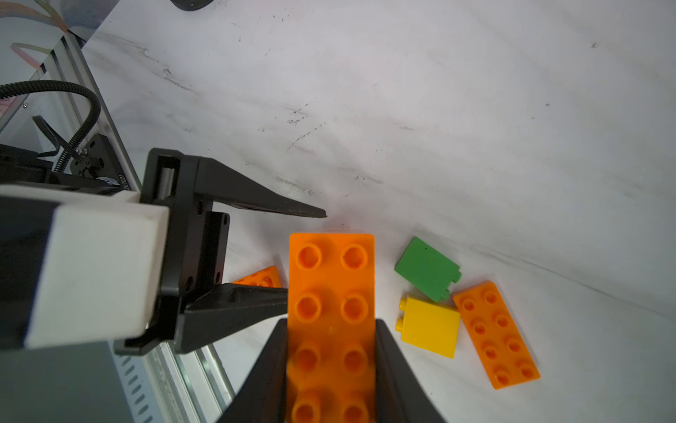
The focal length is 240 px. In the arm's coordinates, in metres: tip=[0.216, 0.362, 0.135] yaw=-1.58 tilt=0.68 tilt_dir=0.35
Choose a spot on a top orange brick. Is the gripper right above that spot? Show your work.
Top orange brick: at (331, 278)
Spot straight below the gripper: (331, 337)
Offset right in the image ≈ 0.005 m
Offset up in the image ≈ 0.024 m
Image right, in the arm's axes = (cos(yaw), sin(yaw)) = (cos(-1.58), sin(-1.58)) = (-0.009, -1.000)
Image up, in the arm's axes = (-sin(yaw), cos(yaw)) = (1.000, -0.009)
Move = offset right * image right + offset up * image up = 0.005 * (-0.009, -1.000) + 0.024 * (1.000, -0.009) = (0.024, -0.005) m
New position = tip + move = (0.216, 0.362) + (0.024, -0.005) = (0.240, 0.357) m
Distance to move = sqrt(0.024^2 + (-0.005)^2) = 0.025 m
Lined up (within 0.02 m)? 0.025 >= 0.02, so no
